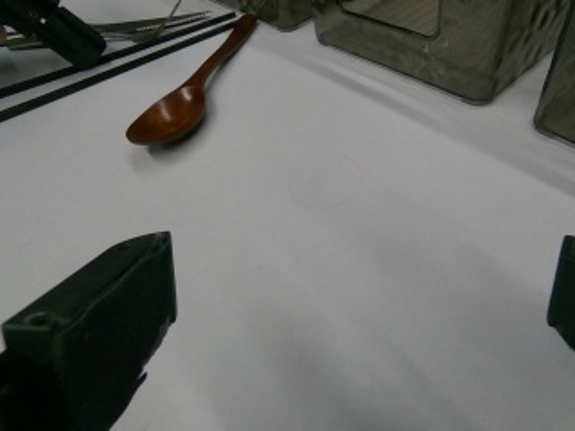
How far do you reckon the spot at x=484, y=76 is from the spot at x=247, y=131? [mm] Format: JSON
Answer:
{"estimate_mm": 141}
what depth is the spot at x=383, y=401 at
[mm] Format: JSON
Answer:
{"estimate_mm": 133}
What is the distance between the spot at x=383, y=401 and the spot at x=437, y=243, measured point to point? [mm] Format: JSON
Answer:
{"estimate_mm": 70}
depth from camera for the spot at x=437, y=243
[mm] Format: JSON
Answer:
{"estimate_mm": 166}
Check whether the distance from the camera to the spot at x=484, y=76 is below 500 mm. Format: JSON
Answer:
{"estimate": true}
Is the distance from the camera to the spot at x=247, y=131 smaller than the distance from the camera to the spot at x=17, y=286? Format: JSON
Answer:
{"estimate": false}
